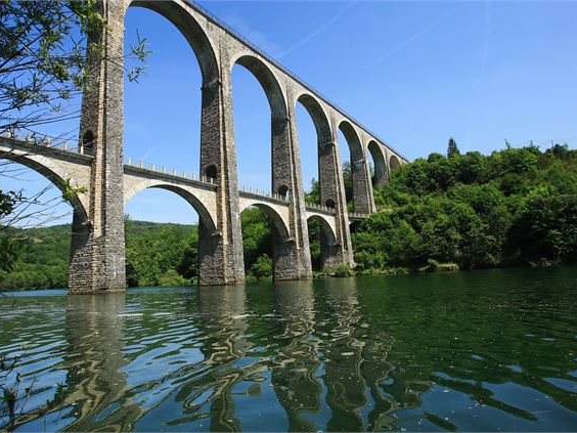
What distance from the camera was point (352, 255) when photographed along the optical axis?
49.6 meters

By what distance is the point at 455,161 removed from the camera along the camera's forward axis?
228ft

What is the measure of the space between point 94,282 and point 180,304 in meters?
8.48

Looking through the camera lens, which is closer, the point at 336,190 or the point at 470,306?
the point at 470,306

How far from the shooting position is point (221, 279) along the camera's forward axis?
29.5 meters

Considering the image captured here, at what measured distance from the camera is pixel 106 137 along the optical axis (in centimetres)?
2242

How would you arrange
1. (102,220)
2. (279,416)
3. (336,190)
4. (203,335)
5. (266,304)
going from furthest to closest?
(336,190), (102,220), (266,304), (203,335), (279,416)

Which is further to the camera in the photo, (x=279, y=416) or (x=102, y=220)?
(x=102, y=220)

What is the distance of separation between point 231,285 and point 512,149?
58.9m

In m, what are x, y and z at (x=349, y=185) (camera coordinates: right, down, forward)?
(10.97, -5.53, 71.49)

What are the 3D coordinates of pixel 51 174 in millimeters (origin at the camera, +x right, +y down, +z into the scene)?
(-12278, -2175, 20595)

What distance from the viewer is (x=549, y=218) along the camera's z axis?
40.6 m

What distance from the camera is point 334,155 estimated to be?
4902 centimetres

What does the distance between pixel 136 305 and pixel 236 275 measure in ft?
49.9

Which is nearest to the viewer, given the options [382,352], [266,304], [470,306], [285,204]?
[382,352]

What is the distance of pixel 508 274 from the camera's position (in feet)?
83.4

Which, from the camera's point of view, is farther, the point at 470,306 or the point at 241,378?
the point at 470,306

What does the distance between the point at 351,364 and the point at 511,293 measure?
10.7 m

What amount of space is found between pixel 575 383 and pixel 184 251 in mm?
59581

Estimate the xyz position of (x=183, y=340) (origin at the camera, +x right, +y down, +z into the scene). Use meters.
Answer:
(-1.91, 2.26, 7.25)

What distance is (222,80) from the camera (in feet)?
105

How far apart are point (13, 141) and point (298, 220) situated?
26.0m

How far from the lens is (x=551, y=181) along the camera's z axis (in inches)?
2124
